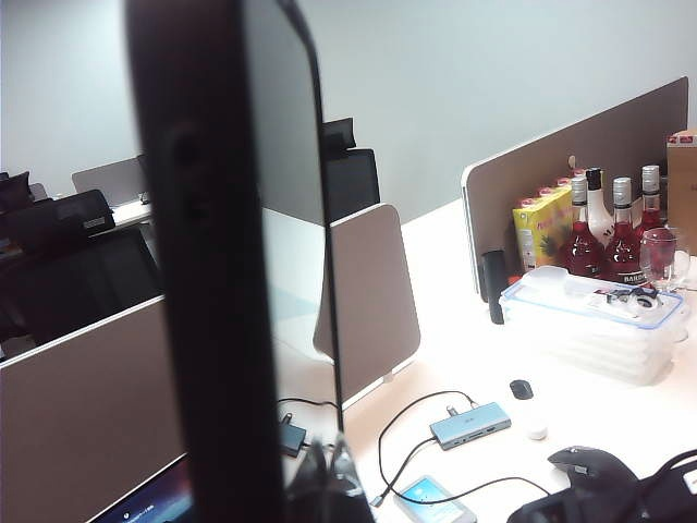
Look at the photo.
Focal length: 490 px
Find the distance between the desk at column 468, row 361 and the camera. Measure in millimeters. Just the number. 994
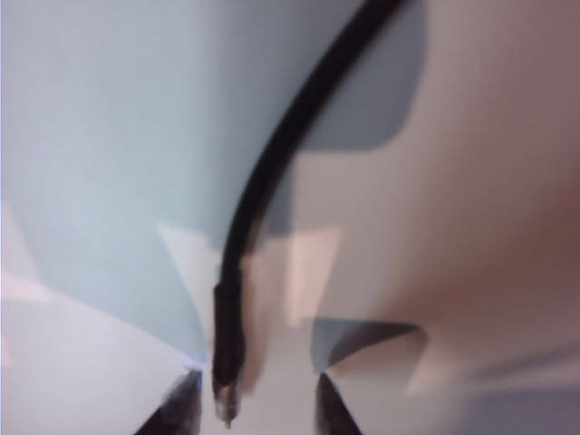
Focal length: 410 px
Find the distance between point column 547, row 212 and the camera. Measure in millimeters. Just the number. 78
